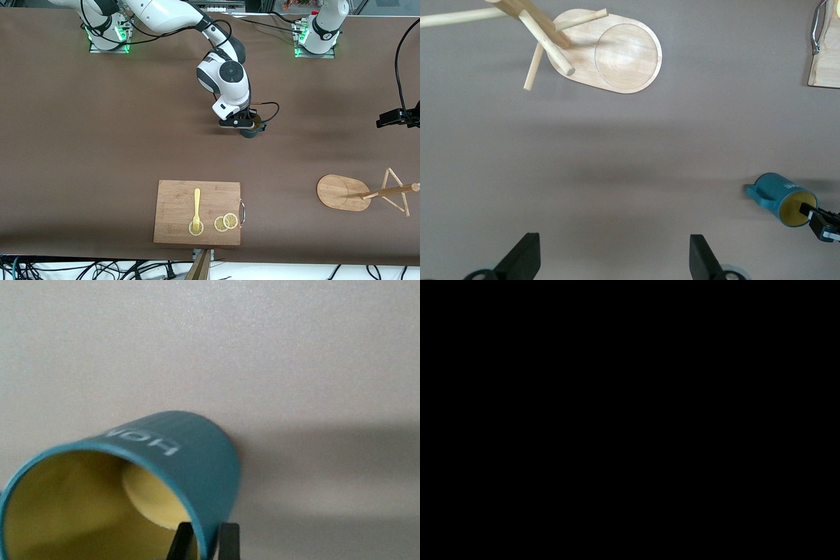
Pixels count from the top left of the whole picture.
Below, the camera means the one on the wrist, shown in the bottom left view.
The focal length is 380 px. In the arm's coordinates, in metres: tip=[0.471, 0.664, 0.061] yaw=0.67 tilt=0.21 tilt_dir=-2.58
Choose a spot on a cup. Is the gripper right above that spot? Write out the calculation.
Cup: pixel (131, 489)
Spot straight below the gripper: (239, 497)
Error right in the image ≈ -0.067 m
Error up in the image ≈ 0.004 m
Image right, in the arm's axes = (cos(yaw), sin(yaw)) = (cos(0.67), sin(0.67)) = (0.784, 0.621)
Image up, in the arm's axes = (-sin(yaw), cos(yaw)) = (-0.621, 0.784)
Move = error right × image right + error up × image up = -0.067 × (0.784, 0.621) + 0.004 × (-0.621, 0.784) = (-0.055, -0.038) m
Target = tip + move = (0.471, 0.664) + (-0.055, -0.038) = (0.416, 0.626) m
Distance to move = √((-0.055)² + (-0.038)²) = 0.067 m
Lined up (within 0.02 m)? 0.067 ≥ 0.02, so no
